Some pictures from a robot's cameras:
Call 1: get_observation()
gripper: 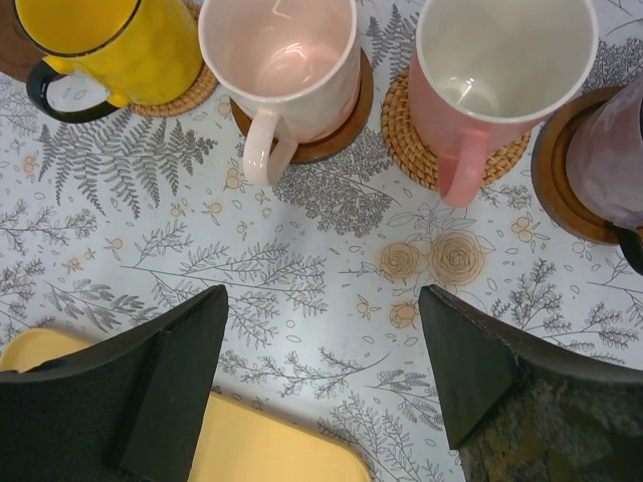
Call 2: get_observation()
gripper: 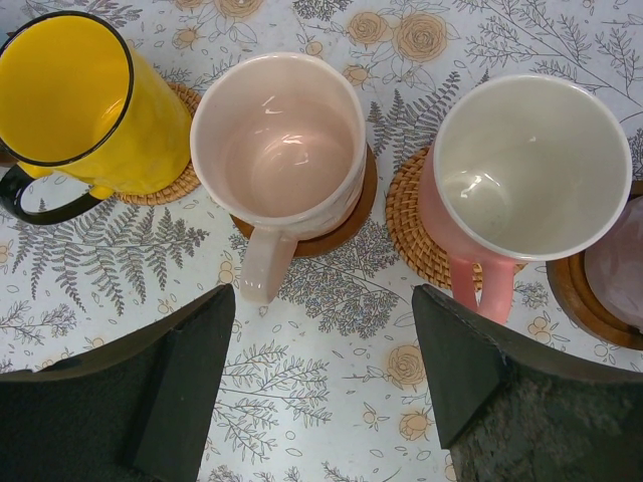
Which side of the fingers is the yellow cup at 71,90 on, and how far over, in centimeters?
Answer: Just about 16 cm left.
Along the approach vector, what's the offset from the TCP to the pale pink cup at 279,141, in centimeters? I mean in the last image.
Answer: Around 15 cm to go.
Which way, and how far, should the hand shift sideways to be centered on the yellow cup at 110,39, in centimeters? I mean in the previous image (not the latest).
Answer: 12 cm left, approximately.
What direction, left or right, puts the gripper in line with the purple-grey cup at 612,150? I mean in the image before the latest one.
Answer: That's right.
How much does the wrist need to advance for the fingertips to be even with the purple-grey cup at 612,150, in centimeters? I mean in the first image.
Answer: I'd say 9 cm.
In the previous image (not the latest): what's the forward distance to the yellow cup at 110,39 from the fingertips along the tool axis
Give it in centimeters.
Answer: Roughly 15 cm.
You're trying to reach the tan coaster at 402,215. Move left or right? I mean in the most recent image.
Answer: That's right.
